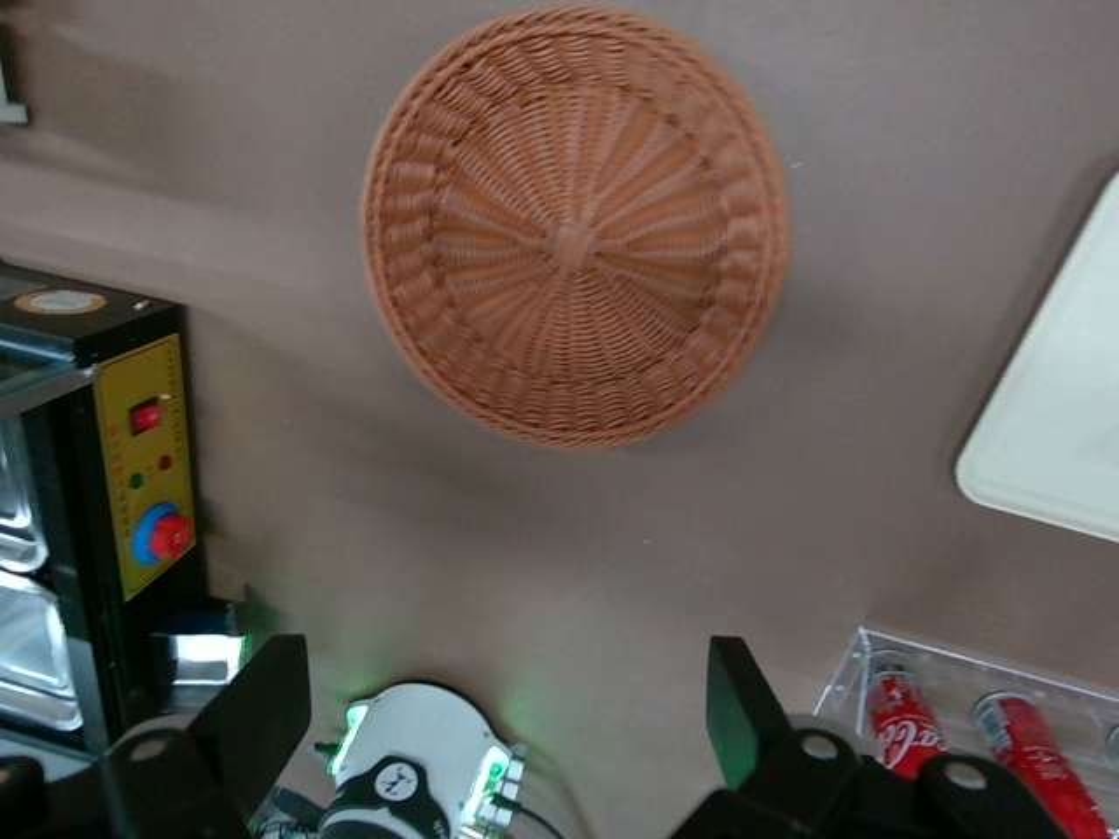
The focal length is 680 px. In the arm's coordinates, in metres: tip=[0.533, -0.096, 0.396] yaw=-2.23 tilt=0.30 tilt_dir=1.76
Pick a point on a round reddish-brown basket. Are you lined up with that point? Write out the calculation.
Round reddish-brown basket: at (572, 210)
Where the gripper would land: (645, 307)
Gap right in the image ≈ -0.055 m
Gap up in the image ≈ 0.070 m
Image right, in the arm's axes = (cos(yaw), sin(yaw)) = (cos(-2.23), sin(-2.23)) = (-0.612, -0.790)
Image up, in the arm's axes = (-sin(yaw), cos(yaw)) = (0.790, -0.612)
Move = gap right * image right + gap up * image up = -0.055 * (-0.612, -0.790) + 0.070 * (0.790, -0.612) = (0.089, 0.001) m
New position = tip + move = (0.533, -0.096) + (0.089, 0.001) = (0.622, -0.095) m
Distance to move = sqrt(0.089^2 + 0.001^2) = 0.089 m
Lined up (within 0.02 m)? 0.089 >= 0.02, so no
